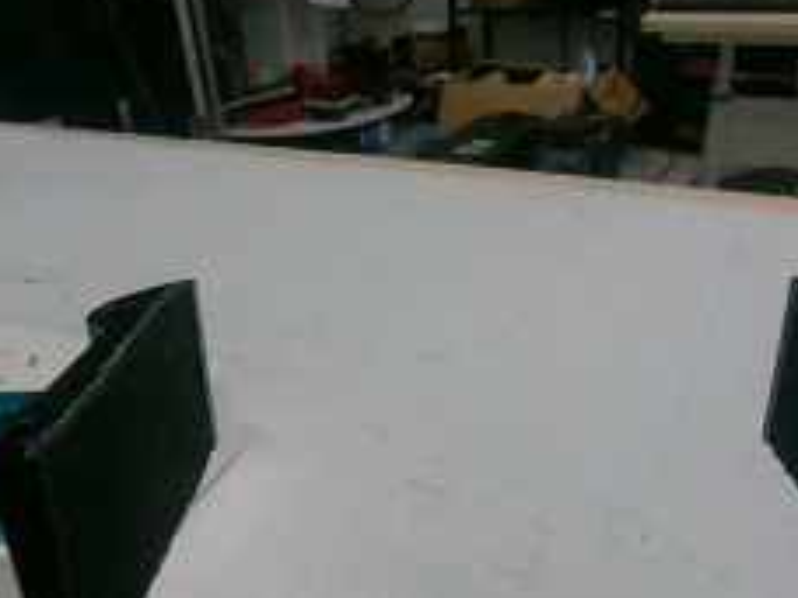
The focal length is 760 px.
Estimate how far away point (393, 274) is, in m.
0.348
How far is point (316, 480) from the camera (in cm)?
22.5
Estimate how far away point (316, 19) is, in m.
3.485
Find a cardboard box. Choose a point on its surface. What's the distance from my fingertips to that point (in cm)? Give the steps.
Where the fingertips would meet: at (490, 410), depth ~ 11.2 cm
Cardboard box: at (498, 85), depth ~ 261.9 cm
Ahead = object depth - fingertip depth = 261.9 - 11.2 = 250.7 cm
Right of the fingertips ~ 22.8 cm
Down from the fingertips ~ -97.2 cm
Distance = sqrt(ahead**2 + right**2 + down**2) = sqrt(250.7**2 + 22.8**2 + (-97.2)**2) = 269.8 cm
